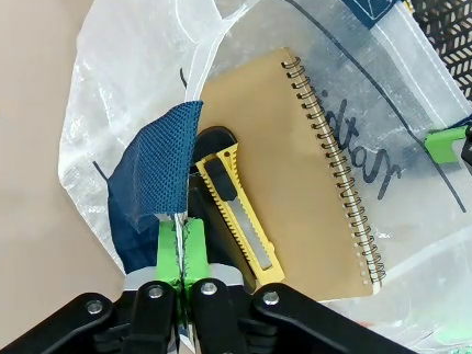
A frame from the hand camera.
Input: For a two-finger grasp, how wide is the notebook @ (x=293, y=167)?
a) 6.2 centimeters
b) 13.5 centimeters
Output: a
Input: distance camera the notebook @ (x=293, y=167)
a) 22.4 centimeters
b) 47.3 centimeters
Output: a
